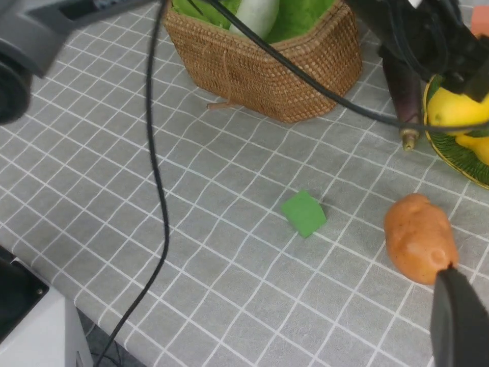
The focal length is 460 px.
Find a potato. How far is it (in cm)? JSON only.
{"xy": [417, 236], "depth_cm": 44.8}
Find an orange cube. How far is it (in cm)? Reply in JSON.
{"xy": [484, 19], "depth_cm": 63.1}
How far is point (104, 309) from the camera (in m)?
0.546
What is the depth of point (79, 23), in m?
0.318
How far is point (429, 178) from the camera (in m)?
0.552
